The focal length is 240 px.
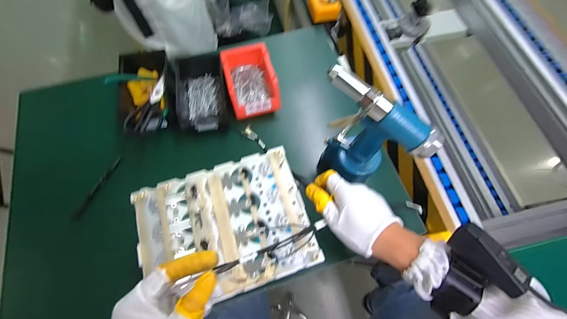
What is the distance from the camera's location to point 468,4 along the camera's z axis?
0.873m

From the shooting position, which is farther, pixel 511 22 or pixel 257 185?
pixel 511 22

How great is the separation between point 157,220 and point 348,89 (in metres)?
0.326

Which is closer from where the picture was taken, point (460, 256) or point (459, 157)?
point (460, 256)

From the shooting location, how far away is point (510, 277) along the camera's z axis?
9.04 inches

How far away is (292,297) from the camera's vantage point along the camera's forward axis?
115.0 cm

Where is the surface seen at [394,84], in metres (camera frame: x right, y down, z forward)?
(0.291, -0.195, 0.629)

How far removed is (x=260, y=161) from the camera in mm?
388

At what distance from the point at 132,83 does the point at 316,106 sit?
20.36 inches

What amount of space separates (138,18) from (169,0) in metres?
0.115

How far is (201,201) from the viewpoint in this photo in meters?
0.359

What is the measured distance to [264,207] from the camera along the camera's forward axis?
0.363 metres

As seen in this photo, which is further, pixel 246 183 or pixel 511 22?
pixel 511 22

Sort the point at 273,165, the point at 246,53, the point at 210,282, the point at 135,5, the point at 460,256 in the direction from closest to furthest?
the point at 210,282 < the point at 460,256 < the point at 273,165 < the point at 246,53 < the point at 135,5

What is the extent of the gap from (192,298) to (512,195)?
1.197m

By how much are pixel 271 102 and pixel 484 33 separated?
2.724 ft

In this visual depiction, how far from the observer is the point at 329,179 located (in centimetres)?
35.2

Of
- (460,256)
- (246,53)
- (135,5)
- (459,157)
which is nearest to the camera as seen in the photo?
(460,256)

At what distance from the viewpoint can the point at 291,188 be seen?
0.367 meters

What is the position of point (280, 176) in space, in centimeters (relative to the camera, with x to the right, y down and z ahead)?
(-0.4, 2.7, 37.6)

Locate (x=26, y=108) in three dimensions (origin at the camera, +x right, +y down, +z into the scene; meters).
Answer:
(-0.616, -0.123, 0.579)

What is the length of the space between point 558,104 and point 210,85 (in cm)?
94.0

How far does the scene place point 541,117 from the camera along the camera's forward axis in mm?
701
